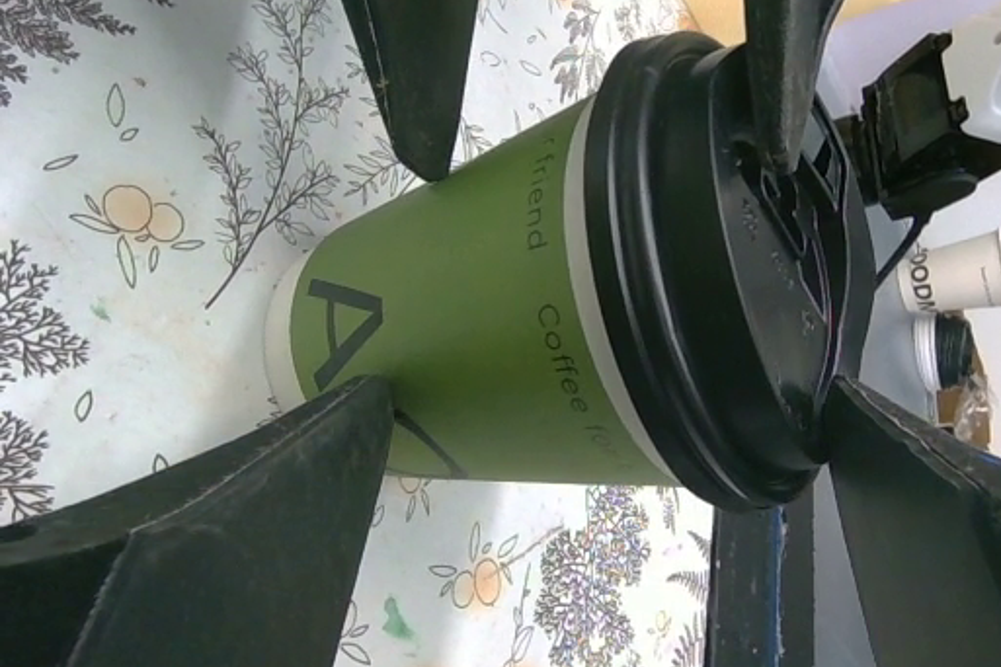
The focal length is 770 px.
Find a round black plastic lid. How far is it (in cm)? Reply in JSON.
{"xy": [734, 266], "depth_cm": 10.9}
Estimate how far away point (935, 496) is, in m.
0.094
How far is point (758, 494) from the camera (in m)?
0.124
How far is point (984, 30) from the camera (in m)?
0.399
